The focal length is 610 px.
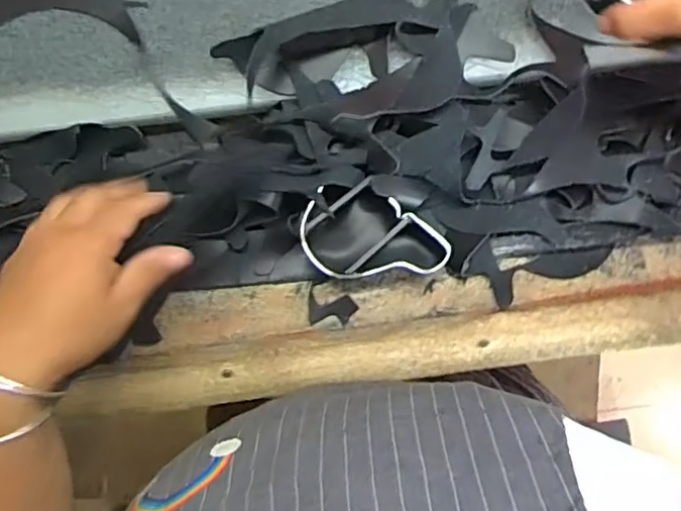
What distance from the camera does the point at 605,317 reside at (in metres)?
0.477

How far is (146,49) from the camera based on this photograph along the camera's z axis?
1.574 ft

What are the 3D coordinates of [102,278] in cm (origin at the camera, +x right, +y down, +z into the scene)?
(-13.6, 1.3, 35.2)

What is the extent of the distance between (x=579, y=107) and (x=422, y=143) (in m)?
0.128

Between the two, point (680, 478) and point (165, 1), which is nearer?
point (165, 1)

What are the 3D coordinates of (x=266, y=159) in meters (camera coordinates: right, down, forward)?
(-0.058, -0.076, 0.487)

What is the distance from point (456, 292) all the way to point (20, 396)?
32.6 cm

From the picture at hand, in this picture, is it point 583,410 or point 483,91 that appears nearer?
point 483,91

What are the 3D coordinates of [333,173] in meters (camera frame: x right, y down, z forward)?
(-0.006, -0.065, 0.487)

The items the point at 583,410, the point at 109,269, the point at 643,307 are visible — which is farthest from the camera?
the point at 583,410

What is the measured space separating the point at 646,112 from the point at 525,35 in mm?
114

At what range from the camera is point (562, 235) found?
0.500 meters

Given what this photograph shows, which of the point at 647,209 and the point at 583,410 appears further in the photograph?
the point at 583,410

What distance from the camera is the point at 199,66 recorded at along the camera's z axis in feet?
1.607

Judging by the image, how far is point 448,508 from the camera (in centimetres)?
25.7

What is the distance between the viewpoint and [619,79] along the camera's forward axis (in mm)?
491

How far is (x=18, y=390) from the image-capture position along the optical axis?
33.2 cm

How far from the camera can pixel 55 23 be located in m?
0.487

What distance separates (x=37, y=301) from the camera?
33.5cm

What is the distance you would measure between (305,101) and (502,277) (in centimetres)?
21.4

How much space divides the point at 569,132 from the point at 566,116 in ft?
0.043

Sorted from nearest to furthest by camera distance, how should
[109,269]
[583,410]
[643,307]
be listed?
[109,269], [643,307], [583,410]

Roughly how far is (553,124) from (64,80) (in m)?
0.391
